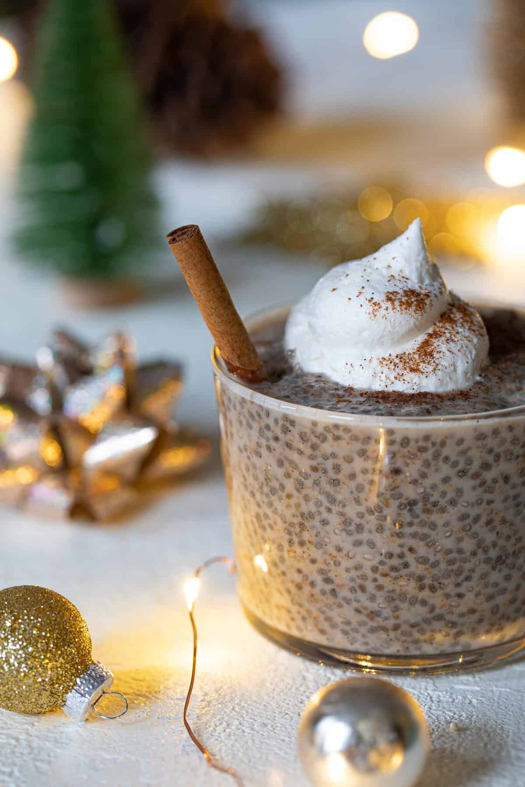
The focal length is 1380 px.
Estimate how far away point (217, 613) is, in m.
0.368
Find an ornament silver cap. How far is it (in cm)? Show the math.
Position in the image: (89, 693)
Edges: (70, 718), (109, 670)
Apparent size = √((109 − 70)² + (718 − 670)²) = 62 px
Actual size ≈ 1.4 cm
Depth = focal length × actual size / apparent size = 1380 × 1.4 / 62 = 31.2 cm
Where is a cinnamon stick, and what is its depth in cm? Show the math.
Position in the image: (215, 303)
Edges: (179, 228), (254, 381)
Apparent size = √((254 − 179)² + (381 − 228)²) = 170 px
Actual size ≈ 4.2 cm
Depth = focal length × actual size / apparent size = 1380 × 4.2 / 170 = 34.1 cm
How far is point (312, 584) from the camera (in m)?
0.334
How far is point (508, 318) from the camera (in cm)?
36.9
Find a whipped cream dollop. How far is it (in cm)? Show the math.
Position in the image: (388, 324)
Edges: (290, 313), (487, 337)
Apparent size = √((487 − 290)² + (337 − 313)²) = 198 px
Actual size ≈ 4.7 cm
Depth = focal length × actual size / apparent size = 1380 × 4.7 / 198 = 32.8 cm
